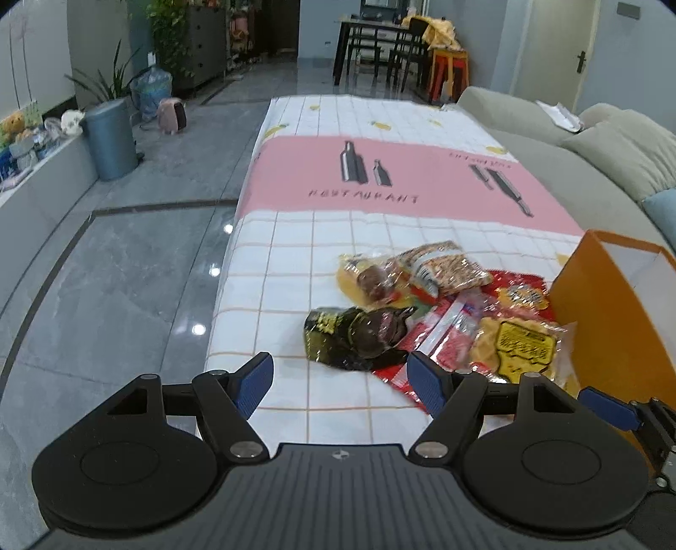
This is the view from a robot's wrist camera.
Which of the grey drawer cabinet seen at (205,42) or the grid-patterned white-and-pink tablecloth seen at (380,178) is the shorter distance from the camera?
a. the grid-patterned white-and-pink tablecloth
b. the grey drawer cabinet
a
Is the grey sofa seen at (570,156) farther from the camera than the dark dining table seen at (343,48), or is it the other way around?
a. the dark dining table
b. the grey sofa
a
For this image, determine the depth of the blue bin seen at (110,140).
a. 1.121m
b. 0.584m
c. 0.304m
a
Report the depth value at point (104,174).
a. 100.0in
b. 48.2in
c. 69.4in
b
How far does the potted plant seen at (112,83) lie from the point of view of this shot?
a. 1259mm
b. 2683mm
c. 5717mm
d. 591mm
a
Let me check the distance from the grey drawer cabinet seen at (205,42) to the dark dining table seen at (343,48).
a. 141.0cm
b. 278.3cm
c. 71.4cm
a
